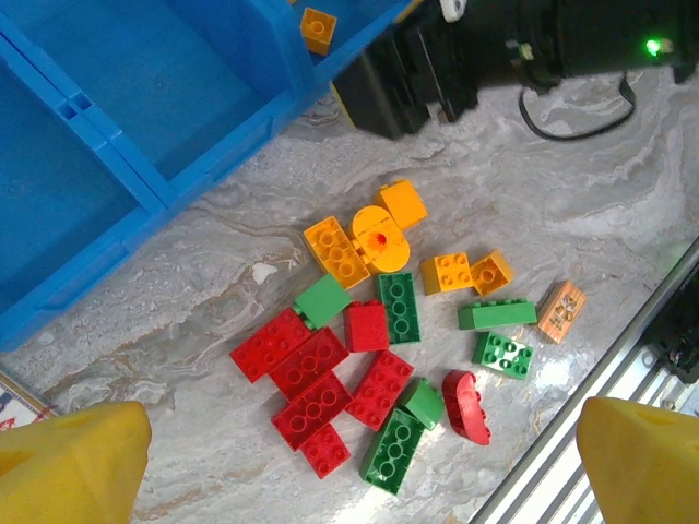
1. Does the right half of the photo contain less or more of the blue tray at pixel <173, 87> than the left half?
less
2. To move the blue tray at pixel <173, 87> toward the frame edge it is already nearest, should the wrist yaw right or left?
right
